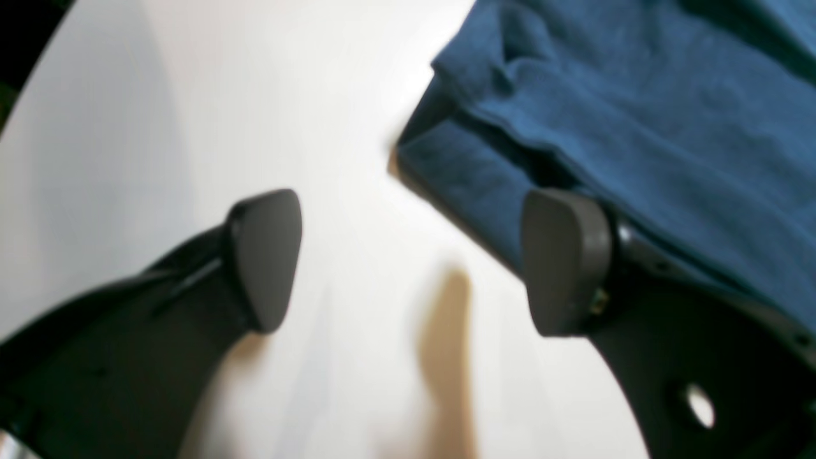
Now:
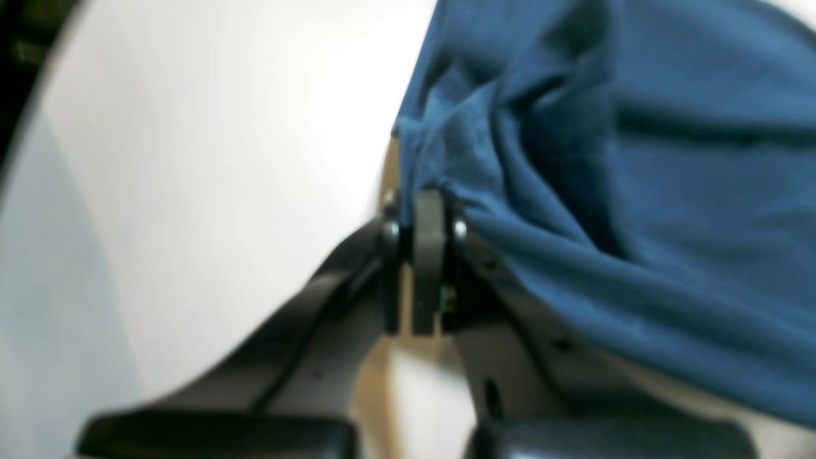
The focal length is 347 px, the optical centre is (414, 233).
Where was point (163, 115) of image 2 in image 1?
out of view
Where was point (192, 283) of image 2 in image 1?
[266, 180]
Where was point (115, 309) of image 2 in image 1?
[179, 194]
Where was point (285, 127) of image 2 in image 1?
[389, 21]
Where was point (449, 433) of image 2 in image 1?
[514, 379]
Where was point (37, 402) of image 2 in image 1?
[87, 278]
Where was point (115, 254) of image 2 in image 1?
[183, 133]
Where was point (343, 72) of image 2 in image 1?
out of view
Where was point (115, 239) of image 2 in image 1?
[184, 116]
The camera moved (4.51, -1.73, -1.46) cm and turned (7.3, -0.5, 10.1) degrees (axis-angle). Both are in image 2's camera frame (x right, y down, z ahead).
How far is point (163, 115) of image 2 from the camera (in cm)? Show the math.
Match in image 1: out of view, so can't triangulate
Estimated depth ≈ 18.8 cm
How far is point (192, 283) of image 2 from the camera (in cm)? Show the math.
Match in image 1: (266, 180)
Lens distortion: small
With the camera's turn undone = (266, 180) rotated by (-7.3, 0.5, -10.1) degrees = (267, 251)
Parallax in x = 267 − 192 = 75 px
Pixels from centre = 267 − 414 = -147 px
Depth = (focal length × move right − pixels from centre × move ahead) / parallax = (347 × 4.51 − (-147) × (-1.46)) / 75 = (1564.97 − 214.62) / 75 = 1350.35 / 75 = 18.0 cm
